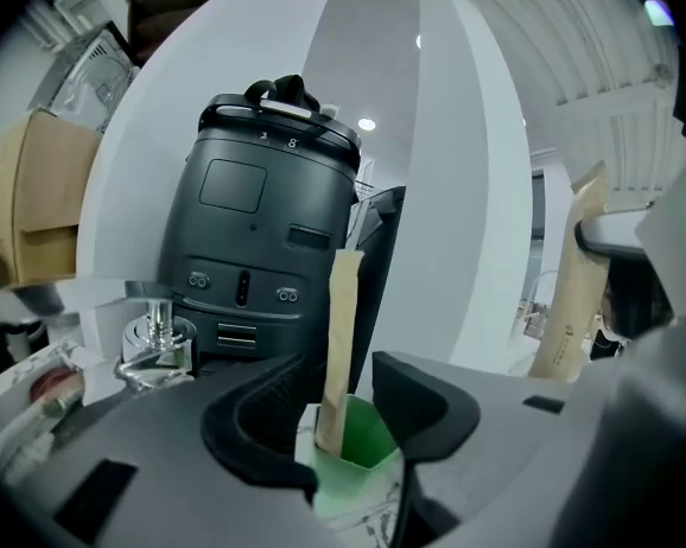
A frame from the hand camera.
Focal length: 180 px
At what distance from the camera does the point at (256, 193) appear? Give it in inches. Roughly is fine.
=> 15 in
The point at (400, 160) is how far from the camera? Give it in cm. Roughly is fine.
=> 528 cm
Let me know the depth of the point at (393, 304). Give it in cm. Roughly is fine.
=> 40 cm
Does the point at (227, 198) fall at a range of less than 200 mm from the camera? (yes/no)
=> no
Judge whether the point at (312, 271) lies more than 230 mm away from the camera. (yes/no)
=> yes
